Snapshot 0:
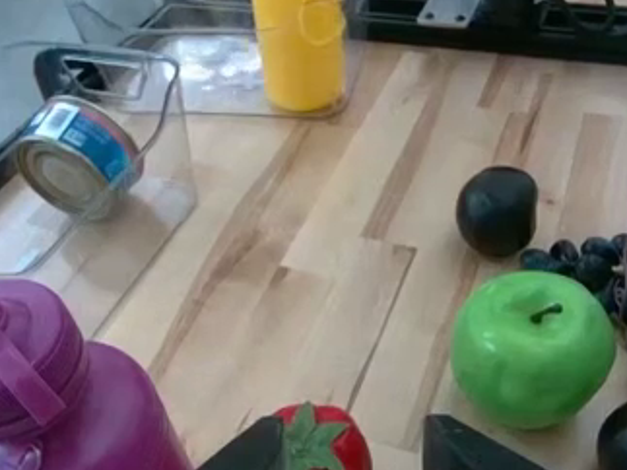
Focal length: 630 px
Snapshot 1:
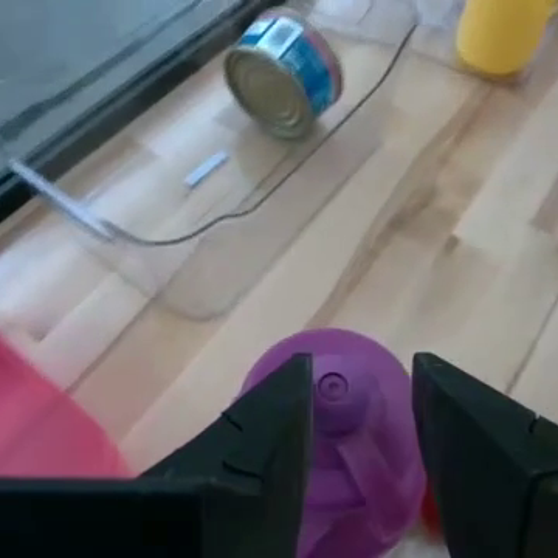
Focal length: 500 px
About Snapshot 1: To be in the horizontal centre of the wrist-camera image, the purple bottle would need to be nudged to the left.
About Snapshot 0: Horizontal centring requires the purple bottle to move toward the right.
